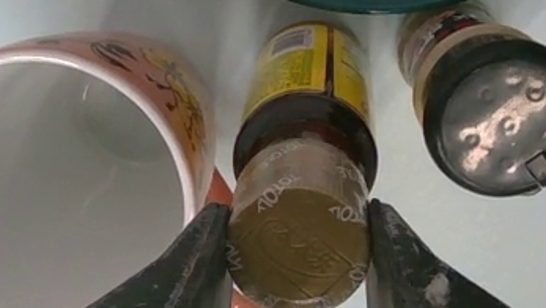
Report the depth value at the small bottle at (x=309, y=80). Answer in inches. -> The small bottle at (x=309, y=80) sits about 7.2 in away.
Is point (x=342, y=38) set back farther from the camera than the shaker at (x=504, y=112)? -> yep
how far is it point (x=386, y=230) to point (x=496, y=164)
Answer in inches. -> Close to 2.2 in.
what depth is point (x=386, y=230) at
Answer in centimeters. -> 12.3 cm from the camera.
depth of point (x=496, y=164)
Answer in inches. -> It's roughly 6.6 in from the lens.
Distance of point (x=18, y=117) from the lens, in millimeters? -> It's about 230 mm away.
